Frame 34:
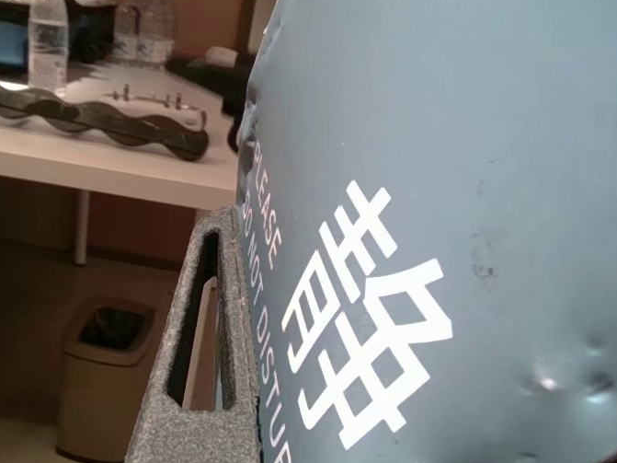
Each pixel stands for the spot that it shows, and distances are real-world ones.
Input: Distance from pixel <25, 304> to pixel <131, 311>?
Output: 2.1 feet
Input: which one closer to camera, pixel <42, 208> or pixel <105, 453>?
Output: pixel <105, 453>
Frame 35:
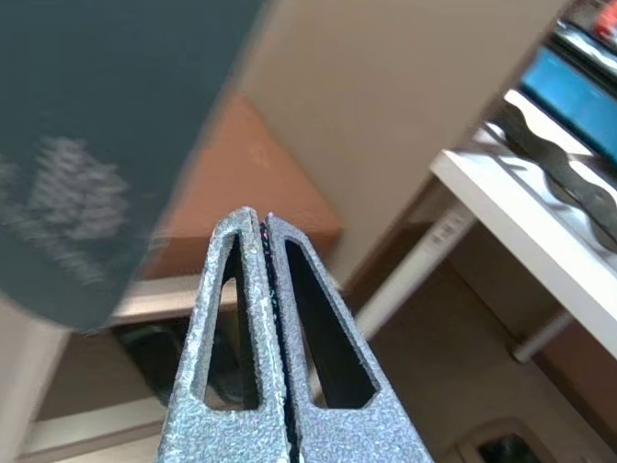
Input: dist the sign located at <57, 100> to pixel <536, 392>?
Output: 6.6 feet
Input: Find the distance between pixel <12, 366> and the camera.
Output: 1.1 feet
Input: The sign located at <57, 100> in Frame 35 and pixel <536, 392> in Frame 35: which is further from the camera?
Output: pixel <536, 392> in Frame 35
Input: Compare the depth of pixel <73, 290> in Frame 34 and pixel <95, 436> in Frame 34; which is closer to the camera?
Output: pixel <95, 436> in Frame 34
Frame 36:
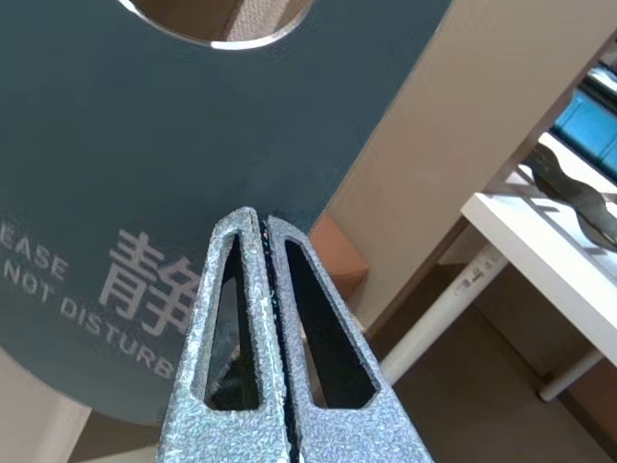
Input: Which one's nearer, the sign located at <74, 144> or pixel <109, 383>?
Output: the sign located at <74, 144>
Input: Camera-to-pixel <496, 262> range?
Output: 3.0 feet
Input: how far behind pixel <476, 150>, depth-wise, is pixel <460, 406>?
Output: 2.8 feet
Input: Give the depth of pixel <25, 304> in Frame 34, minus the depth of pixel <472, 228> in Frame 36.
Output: 2.5 feet
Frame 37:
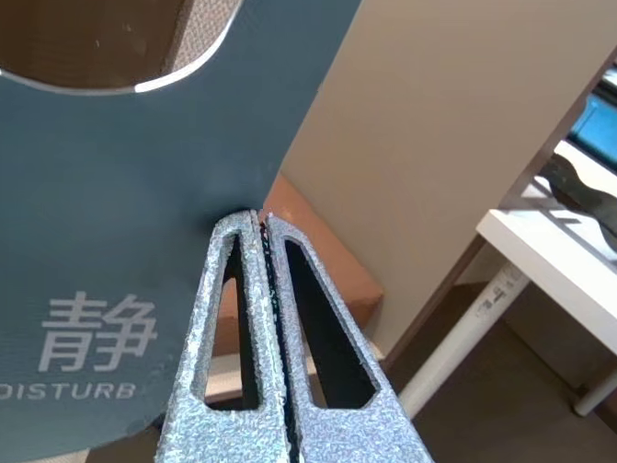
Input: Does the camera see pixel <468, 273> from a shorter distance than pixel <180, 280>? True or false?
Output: false
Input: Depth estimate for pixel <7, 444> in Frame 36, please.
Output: 1.0 feet
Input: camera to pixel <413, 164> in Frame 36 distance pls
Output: 3.2 feet
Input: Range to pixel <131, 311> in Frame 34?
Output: 4.1 feet
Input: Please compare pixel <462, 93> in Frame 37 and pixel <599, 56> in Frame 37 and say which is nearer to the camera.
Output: pixel <599, 56> in Frame 37
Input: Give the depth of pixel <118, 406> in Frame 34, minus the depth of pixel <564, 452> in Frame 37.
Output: -1.9 feet
